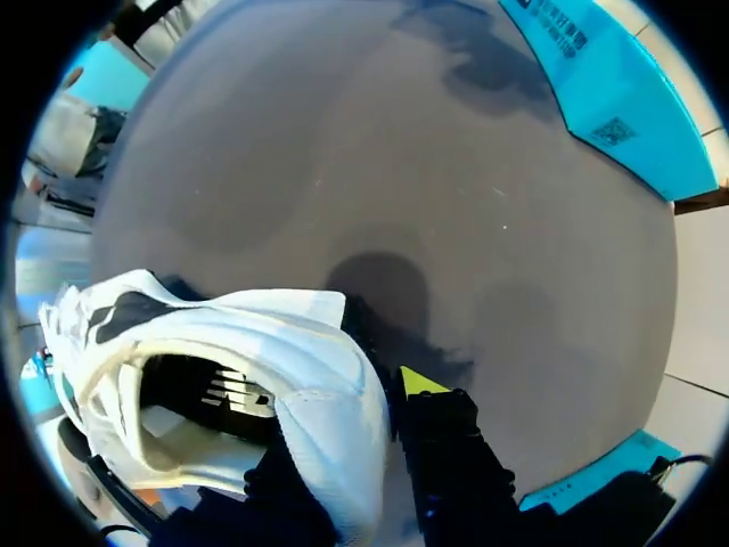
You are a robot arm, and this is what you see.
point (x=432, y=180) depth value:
15 centimeters
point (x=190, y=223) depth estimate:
15 centimeters
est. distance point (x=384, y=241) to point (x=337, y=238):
3 centimeters
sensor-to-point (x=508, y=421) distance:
16 centimeters
